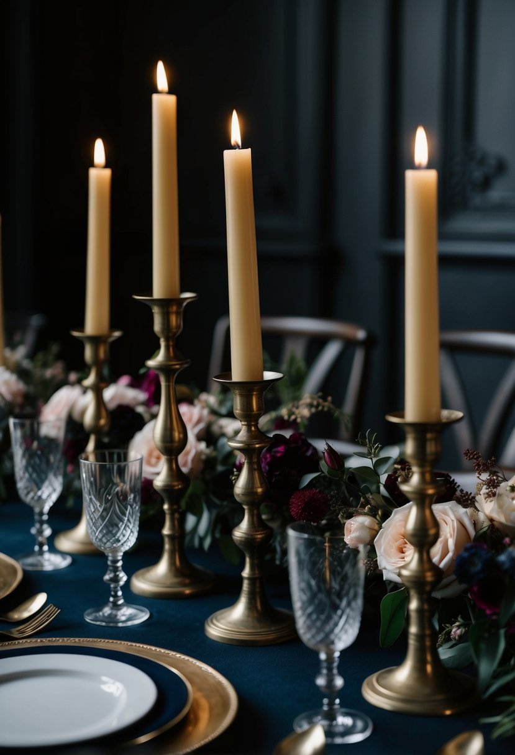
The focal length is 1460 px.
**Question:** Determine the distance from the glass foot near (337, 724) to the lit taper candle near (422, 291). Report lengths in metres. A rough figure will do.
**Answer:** about 0.3 m

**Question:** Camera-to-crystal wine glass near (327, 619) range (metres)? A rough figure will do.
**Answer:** about 1.1 m

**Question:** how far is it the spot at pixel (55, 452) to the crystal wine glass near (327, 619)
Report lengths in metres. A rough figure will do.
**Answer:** about 0.5 m

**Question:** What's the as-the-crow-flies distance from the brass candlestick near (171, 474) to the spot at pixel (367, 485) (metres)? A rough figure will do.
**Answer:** about 0.2 m

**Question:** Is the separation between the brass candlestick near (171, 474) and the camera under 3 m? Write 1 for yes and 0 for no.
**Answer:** 1

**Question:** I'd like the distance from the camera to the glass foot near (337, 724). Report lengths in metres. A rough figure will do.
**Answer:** about 1.1 m

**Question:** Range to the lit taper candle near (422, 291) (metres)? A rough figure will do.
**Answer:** about 1.1 m

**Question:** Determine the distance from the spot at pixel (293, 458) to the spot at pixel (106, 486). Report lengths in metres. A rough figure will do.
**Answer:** about 0.2 m

